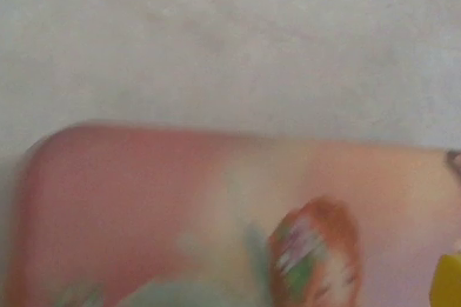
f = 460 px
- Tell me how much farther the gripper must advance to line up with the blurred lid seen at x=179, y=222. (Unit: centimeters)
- Approximately 0.7 centimeters.
